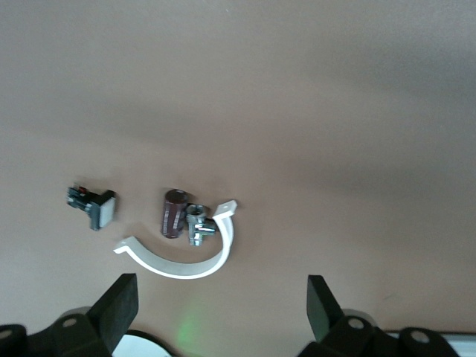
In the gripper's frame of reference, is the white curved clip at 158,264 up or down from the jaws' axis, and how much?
down: 85 millimetres
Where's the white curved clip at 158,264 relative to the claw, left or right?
left
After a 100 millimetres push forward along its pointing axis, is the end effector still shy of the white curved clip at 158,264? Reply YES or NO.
YES
